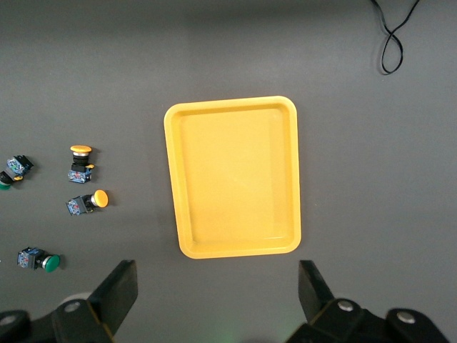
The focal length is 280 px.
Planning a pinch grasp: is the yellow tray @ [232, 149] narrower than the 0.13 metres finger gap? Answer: No.
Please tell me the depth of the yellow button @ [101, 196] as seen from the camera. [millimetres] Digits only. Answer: 598
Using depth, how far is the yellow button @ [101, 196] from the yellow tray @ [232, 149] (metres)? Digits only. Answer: 0.303
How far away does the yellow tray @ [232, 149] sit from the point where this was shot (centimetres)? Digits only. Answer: 58.7
